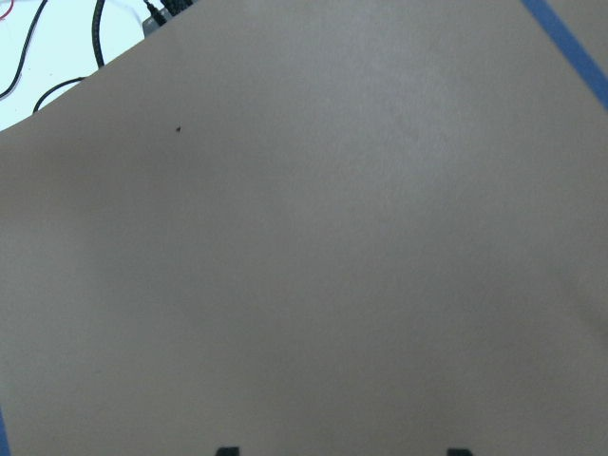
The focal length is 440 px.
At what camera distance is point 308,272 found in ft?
0.805

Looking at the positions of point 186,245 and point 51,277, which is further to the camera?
point 51,277

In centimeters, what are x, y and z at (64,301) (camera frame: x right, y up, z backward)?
(-15.6, -4.8, -28.3)

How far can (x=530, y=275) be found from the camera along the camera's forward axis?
0.707 ft

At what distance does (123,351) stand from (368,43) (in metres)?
0.237

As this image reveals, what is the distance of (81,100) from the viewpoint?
1.032ft

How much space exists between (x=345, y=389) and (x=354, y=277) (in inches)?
2.26

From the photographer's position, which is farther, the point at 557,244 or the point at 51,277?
the point at 51,277

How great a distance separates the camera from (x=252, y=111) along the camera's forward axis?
0.277 metres

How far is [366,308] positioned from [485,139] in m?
0.111

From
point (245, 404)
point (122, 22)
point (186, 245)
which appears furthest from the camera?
point (122, 22)

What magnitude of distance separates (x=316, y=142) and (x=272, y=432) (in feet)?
0.534

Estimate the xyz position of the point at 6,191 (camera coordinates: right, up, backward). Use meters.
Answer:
(-0.215, 0.025, -0.315)

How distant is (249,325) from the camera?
0.247m

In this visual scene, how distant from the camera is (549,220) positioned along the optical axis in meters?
0.219

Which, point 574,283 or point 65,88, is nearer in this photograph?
point 574,283

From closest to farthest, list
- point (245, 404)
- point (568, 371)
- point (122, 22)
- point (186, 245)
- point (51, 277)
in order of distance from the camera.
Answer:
1. point (568, 371)
2. point (245, 404)
3. point (186, 245)
4. point (51, 277)
5. point (122, 22)

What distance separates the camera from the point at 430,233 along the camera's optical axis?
9.15 inches

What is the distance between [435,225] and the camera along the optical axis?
0.233 meters

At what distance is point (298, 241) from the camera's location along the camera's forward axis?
9.86 inches

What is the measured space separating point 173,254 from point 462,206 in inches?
6.70

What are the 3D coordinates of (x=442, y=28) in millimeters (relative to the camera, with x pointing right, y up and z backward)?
(80, 115, -255)

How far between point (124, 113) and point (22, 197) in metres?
0.096
